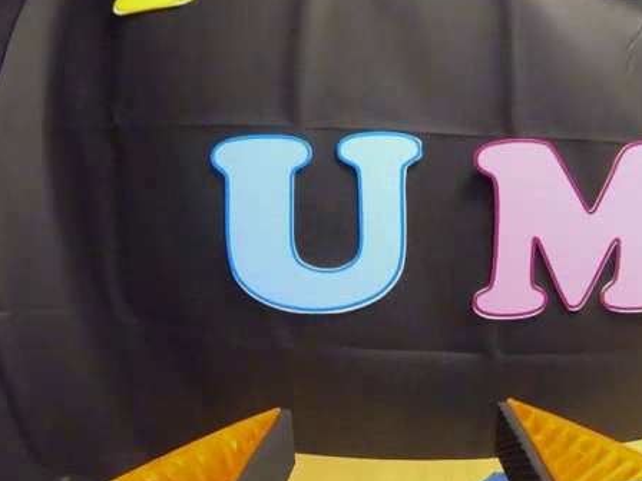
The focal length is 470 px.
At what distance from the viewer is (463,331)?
691 mm

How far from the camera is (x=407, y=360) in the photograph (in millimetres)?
720

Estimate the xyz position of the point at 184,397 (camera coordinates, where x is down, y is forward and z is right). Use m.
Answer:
(0.346, 0.821, -0.273)

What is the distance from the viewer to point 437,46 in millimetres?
657

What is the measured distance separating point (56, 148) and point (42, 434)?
1.985 ft

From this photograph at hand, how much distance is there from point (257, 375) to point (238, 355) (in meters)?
0.052

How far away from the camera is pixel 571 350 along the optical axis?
0.651 m

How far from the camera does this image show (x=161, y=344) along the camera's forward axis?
2.637ft

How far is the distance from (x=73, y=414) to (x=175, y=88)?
716 mm

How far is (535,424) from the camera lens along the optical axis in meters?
0.113

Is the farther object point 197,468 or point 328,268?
point 328,268

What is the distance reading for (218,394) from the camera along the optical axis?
0.810 meters

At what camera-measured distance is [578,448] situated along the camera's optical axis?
0.092m

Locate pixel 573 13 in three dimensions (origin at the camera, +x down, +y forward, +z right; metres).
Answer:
(-0.440, 0.603, 0.421)

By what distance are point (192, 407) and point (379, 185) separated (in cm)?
59.6

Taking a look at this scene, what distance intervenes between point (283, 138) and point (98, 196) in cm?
36.4

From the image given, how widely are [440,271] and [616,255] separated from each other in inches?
11.34

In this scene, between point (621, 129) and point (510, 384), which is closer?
point (621, 129)

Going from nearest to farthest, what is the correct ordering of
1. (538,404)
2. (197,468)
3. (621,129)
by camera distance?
1. (197,468)
2. (621,129)
3. (538,404)

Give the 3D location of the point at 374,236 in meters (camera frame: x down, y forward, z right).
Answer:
(-0.006, 0.698, 0.082)

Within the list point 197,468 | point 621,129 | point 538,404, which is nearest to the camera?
point 197,468

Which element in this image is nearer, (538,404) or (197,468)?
(197,468)

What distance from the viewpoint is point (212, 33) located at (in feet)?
2.290
